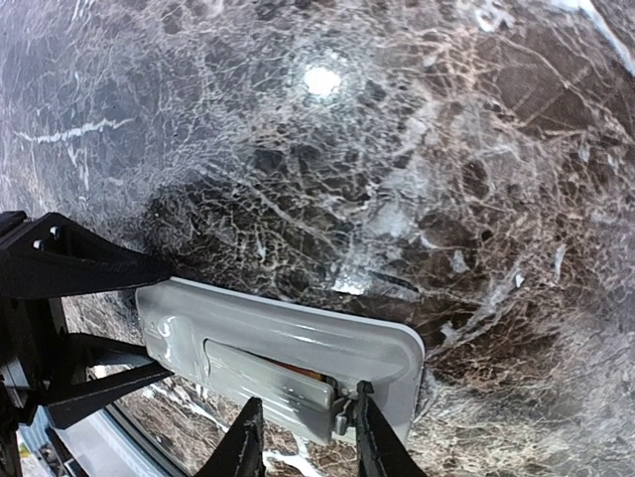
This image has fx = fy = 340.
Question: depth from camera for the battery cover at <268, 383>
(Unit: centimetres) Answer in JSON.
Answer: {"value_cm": 10.5}

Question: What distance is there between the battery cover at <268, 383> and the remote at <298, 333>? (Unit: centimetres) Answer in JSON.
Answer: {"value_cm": 2.1}

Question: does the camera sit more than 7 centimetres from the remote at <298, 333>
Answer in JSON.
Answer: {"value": true}

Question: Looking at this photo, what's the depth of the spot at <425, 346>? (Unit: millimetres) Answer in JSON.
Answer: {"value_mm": 104}

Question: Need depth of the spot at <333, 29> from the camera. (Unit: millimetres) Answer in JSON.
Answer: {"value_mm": 95}

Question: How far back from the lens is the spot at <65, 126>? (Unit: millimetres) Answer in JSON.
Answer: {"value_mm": 194}

